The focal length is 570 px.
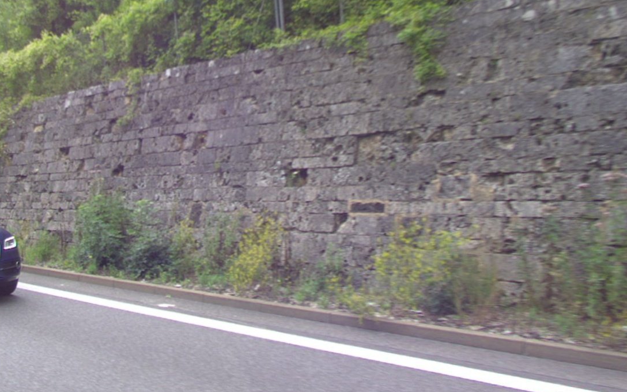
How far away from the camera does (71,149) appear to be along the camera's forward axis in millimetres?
12120

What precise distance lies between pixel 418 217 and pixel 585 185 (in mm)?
1800

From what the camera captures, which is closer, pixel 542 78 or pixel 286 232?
pixel 542 78

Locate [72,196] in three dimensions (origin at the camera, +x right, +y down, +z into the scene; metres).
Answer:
(-5.14, 0.01, 11.67)

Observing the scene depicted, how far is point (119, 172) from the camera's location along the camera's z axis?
11.1 meters

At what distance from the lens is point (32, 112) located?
44.4 feet

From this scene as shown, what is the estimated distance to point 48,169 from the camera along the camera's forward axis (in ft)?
41.0

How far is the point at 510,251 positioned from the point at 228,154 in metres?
4.68

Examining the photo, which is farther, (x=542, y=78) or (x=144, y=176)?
(x=144, y=176)

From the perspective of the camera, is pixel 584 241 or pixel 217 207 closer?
pixel 584 241

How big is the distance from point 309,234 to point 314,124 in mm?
1602

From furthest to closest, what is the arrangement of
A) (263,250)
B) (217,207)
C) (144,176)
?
(144,176), (217,207), (263,250)

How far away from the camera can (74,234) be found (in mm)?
10520

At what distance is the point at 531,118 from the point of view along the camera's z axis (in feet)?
23.3

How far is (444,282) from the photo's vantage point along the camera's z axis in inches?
263

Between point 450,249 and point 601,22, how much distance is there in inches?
114

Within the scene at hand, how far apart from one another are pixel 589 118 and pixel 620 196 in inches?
35.5

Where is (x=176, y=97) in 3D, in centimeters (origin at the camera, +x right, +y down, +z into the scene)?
(-255, -180, 1045)

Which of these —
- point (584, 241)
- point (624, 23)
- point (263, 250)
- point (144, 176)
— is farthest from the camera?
point (144, 176)

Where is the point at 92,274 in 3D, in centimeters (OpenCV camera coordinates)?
(-376, 130, 936)

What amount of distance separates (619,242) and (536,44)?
2.40m

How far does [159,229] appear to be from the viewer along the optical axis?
9940 millimetres

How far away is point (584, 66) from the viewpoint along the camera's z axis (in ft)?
22.6
